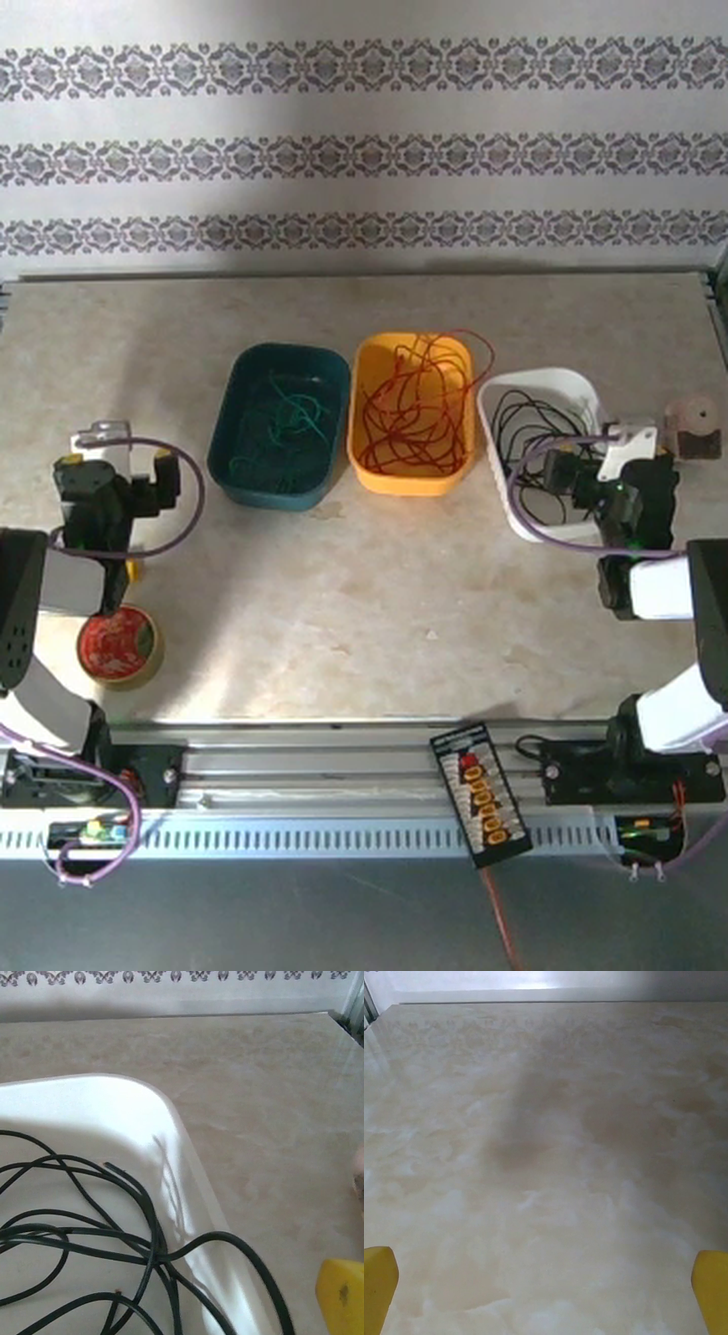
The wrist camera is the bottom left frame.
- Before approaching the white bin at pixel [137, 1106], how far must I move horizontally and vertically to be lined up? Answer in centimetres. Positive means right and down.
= -0.9, -1.3
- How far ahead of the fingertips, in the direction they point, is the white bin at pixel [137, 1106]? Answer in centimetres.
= 11.6
